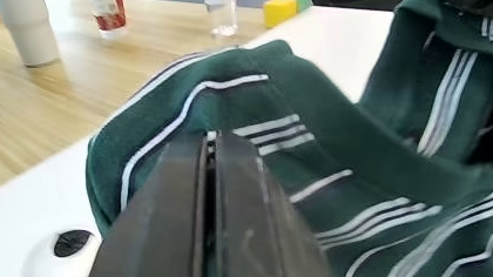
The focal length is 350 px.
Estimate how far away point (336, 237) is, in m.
0.10
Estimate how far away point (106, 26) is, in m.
0.69
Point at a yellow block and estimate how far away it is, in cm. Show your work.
Position in the image: (278, 8)
Edges: (264, 12), (296, 12)
Span in pixels = 296 − 264 = 32 px
Actual span ≈ 5.8 cm
Distance from the camera = focal length × actual span / span in pixels = 350 × 5.8 / 32 = 63.4 cm
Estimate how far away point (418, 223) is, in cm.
10.8
